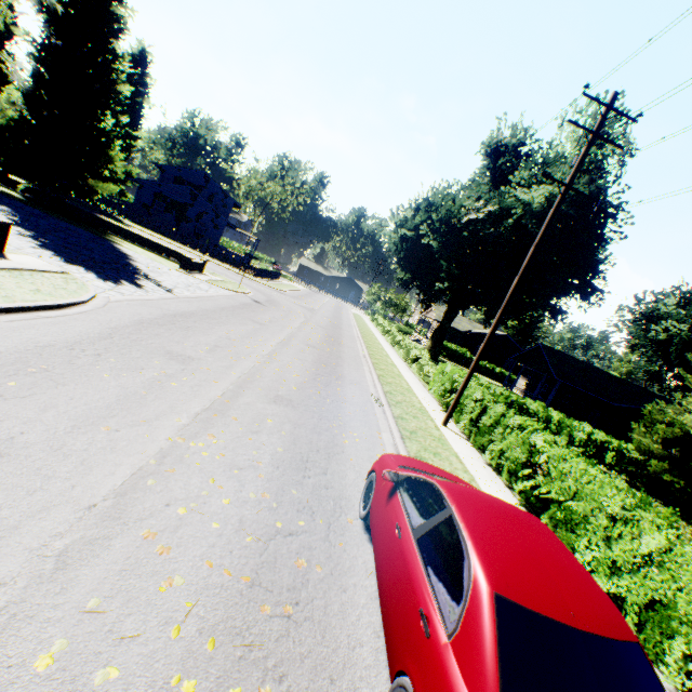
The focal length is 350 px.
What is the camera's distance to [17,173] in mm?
20766

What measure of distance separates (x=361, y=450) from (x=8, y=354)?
259 inches

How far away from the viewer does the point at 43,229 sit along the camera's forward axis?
15.5 metres

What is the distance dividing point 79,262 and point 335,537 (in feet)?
45.4

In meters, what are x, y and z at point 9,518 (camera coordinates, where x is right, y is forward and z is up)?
(-3.06, 3.14, -1.57)

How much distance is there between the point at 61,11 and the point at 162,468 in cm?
2941

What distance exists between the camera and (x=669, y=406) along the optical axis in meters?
16.9

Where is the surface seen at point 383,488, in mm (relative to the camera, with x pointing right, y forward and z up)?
(518, 4809, -1976)

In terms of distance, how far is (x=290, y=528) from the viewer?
454cm

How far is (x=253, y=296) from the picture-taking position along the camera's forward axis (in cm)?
2427

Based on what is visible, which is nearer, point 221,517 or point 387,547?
point 387,547

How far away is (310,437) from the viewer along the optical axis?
7309mm

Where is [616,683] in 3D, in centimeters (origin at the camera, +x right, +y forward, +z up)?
(183, 233, -228)

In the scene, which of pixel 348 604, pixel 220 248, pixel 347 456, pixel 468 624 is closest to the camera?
pixel 468 624

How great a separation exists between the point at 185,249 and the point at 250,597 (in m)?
37.6

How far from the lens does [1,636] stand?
2.38 metres

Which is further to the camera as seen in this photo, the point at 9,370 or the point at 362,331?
the point at 362,331

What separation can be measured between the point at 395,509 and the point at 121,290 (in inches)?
457

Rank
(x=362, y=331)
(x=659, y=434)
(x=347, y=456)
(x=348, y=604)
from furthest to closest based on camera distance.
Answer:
(x=362, y=331) > (x=659, y=434) > (x=347, y=456) > (x=348, y=604)

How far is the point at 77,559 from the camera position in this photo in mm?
3061

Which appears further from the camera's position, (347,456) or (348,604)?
(347,456)

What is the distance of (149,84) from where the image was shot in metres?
57.8

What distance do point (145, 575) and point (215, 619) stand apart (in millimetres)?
759
